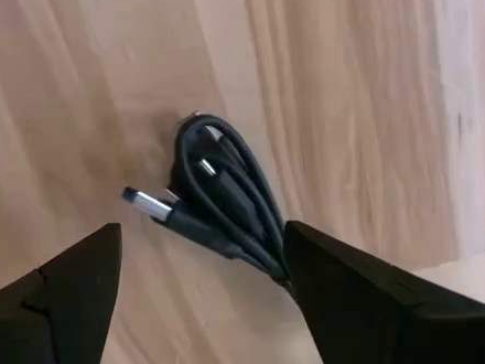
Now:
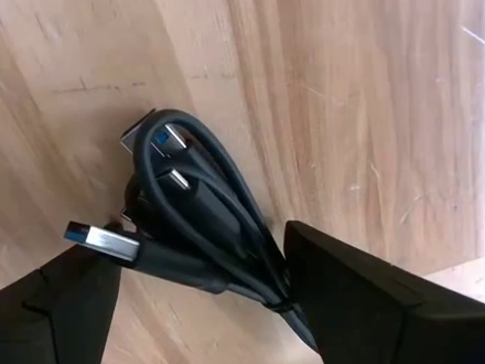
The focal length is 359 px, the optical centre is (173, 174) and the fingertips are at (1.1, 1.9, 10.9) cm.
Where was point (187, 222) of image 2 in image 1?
[211, 200]
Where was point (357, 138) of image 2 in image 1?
[349, 144]
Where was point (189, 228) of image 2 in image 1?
[211, 205]
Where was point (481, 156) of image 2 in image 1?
[449, 167]
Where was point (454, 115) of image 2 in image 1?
[424, 133]
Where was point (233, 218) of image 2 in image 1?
[249, 202]
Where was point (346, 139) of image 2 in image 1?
[340, 145]
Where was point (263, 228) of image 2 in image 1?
[275, 213]
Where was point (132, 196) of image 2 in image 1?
[173, 175]
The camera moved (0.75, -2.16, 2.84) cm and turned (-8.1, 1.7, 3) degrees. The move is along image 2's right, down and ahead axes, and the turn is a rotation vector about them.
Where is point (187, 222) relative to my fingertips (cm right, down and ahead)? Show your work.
Match in image 1: (211, 200)
Lens distortion: small
Corrected for the turn = (211, 200) rotated by (8.1, -1.7, -3) degrees = (200, 147)
Disparity in y = 147 - 222 = -75 px
Pixels from centre = 147 - 174 = -27 px
Depth = (focal length * move down - pixels from centre * move ahead) / disparity = (359 * (-2.16) - (-27) * 2.84) / (-75) = (-775.44 - (-76.68)) / (-75) = -698.76 / (-75) = 9.3 cm
Right of the camera = (x - centre x) * depth / focal length = (187 - 173) * 9.3 / 359 = 0.4 cm
Down from the camera = (y - centre y) * depth / focal length = (222 - 174) * 9.3 / 359 = 1.2 cm
Offset = (right, down, depth) - fingertips = (0.4, 1.2, 9.3) - (1.1, 1.9, 10.9) = (-0.7, -0.7, -1.6) cm
Is that point where the fingertips would close? maybe
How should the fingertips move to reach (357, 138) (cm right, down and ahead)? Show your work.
Match in image 1: (349, 144)
Lens distortion: small
Corrected for the turn = (349, 144) rotated by (8.1, -1.7, -3) degrees = (337, 84)
Disparity in y = 84 - 138 = -54 px
Pixels from centre = 84 - 174 = -90 px
Depth = (focal length * move down - pixels from centre * move ahead) / disparity = (359 * (-2.16) - (-90) * 2.84) / (-54) = (-775.44 - (-255.6)) / (-54) = -519.84 / (-54) = 9.6 cm
Right of the camera = (x - centre x) * depth / focal length = (357 - 173) * 9.6 / 359 = 4.9 cm
Down from the camera = (y - centre y) * depth / focal length = (138 - 174) * 9.6 / 359 = -1.0 cm
Offset = (right, down, depth) - fingertips = (4.9, -1.0, 9.6) - (1.1, 1.9, 10.9) = (3.8, -2.9, -1.3) cm
Is that point where the fingertips would close? no
